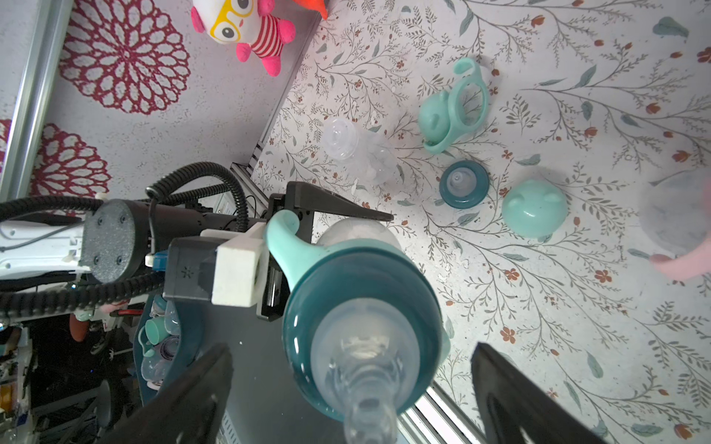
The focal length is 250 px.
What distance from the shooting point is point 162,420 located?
0.062 meters

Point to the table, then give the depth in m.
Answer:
(576, 346), 0.292 m

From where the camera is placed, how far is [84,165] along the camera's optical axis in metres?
0.511

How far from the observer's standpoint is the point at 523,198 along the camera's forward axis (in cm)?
29.2

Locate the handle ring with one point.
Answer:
(284, 245)

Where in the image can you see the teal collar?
(361, 300)

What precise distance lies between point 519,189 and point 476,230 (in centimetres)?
8.1

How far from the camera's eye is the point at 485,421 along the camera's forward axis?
85 mm

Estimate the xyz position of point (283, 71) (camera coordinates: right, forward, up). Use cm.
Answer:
(-17.0, 61.6, 33.7)

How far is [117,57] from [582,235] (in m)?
0.794

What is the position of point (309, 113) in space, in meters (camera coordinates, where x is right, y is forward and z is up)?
(-0.101, 0.575, 0.224)

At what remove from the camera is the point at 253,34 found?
50.0 cm

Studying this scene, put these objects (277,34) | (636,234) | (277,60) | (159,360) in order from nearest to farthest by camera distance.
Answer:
(636,234) → (277,34) → (277,60) → (159,360)

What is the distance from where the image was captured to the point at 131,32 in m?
0.458

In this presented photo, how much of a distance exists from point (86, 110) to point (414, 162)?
622 mm

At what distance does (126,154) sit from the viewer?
0.551 m

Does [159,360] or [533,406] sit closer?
[533,406]

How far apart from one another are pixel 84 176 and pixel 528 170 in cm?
82.0

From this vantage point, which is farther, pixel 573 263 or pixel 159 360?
pixel 159 360

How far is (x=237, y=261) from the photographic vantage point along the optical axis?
0.136m
